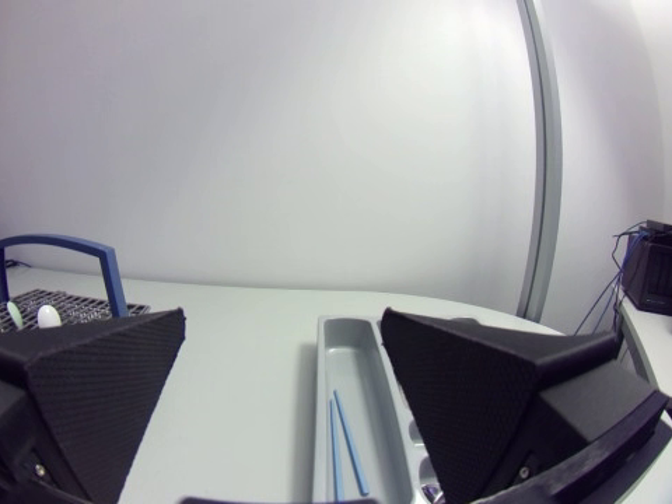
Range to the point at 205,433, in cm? 29.2
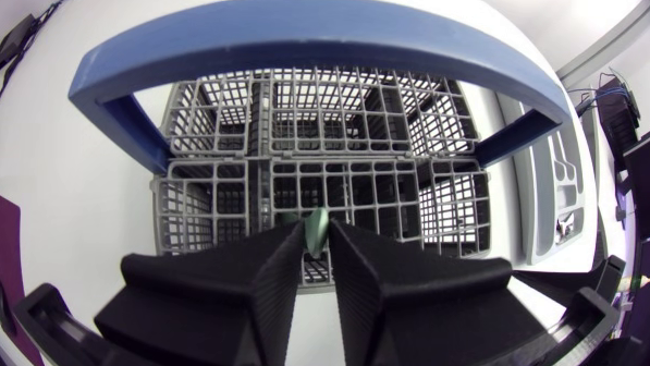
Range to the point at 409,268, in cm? 4.8
